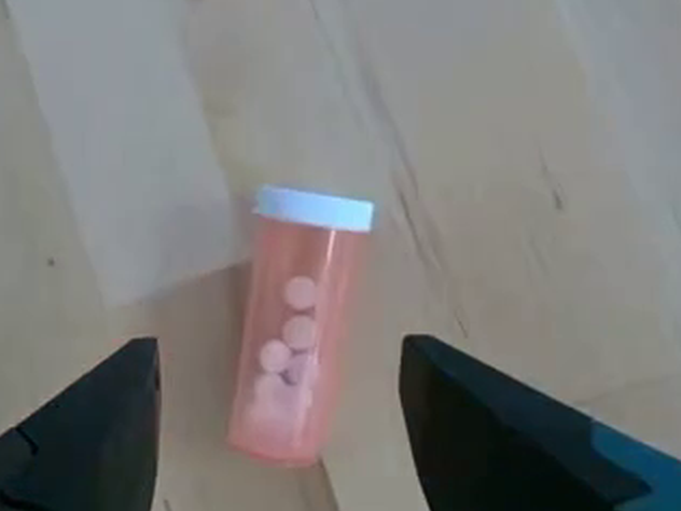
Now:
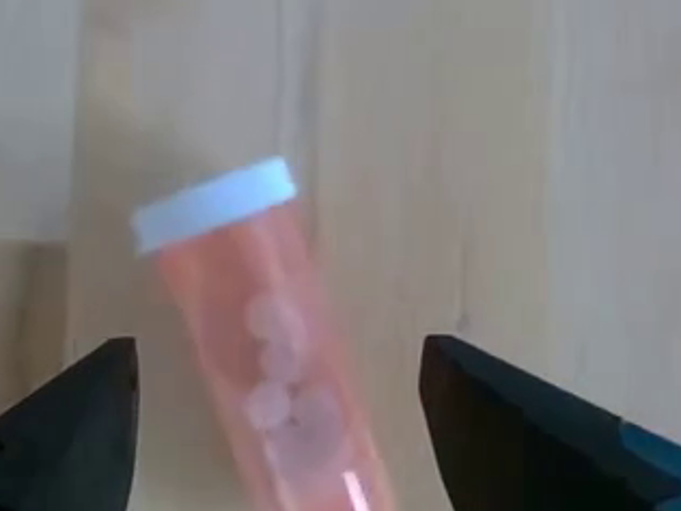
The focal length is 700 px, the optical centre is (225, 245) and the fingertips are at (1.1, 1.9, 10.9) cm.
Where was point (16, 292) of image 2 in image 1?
[230, 302]
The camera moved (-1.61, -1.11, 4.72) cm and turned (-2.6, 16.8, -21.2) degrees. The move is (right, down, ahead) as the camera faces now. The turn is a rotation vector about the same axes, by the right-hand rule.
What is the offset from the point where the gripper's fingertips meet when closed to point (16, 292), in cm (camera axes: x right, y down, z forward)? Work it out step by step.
Match in image 1: (230, 302)
Lens distortion: small
Without the rotation = (230, 302) rotated by (2.6, -16.8, 21.2) degrees = (8, 231)
Parallax in y = 231 − 292 = -61 px
Pixels from centre = 231 − 245 = -14 px
Depth = (focal length × move down − pixels from centre × move ahead) / parallax = (700 × (-1.11) − (-14) × 4.72) / (-61) = (-777 − (-66.08)) / (-61) = -710.92 / (-61) = 11.7 cm
Right of the camera = (x − centre x) × depth / focal length = (16 − 225) × 11.7 / 700 = -3.5 cm
Down from the camera = (y − centre y) × depth / focal length = (292 − 245) × 11.7 / 700 = 0.8 cm
Offset = (right, down, depth) − fingertips = (-3.5, 0.8, 11.7) − (1.1, 1.9, 10.9) = (-4.6, -1.1, 0.8) cm
Between the fingers? maybe
